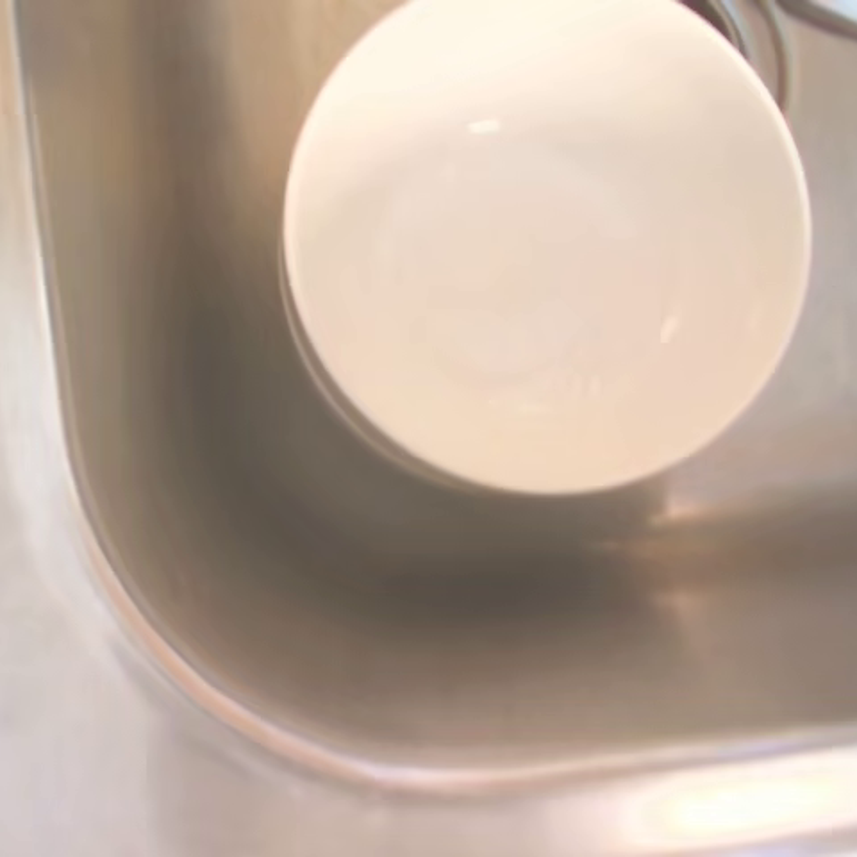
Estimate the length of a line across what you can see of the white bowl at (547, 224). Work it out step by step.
Physical span ≈ 15.5 cm
Edges: (284, 246), (809, 246)
Span in the image = 809 − 284 = 525 px
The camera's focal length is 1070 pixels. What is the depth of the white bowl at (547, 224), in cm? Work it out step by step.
Distance = focal length × physical span / span in the image = 1070 × 15.5 / 525 = 31.6 cm
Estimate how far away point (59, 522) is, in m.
0.208
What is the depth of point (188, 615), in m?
0.233
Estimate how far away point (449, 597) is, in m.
0.390
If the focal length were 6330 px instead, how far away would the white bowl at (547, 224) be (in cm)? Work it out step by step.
Distance = focal length × physical span / span in the image = 6330 × 15.5 / 525 = 186.9 cm
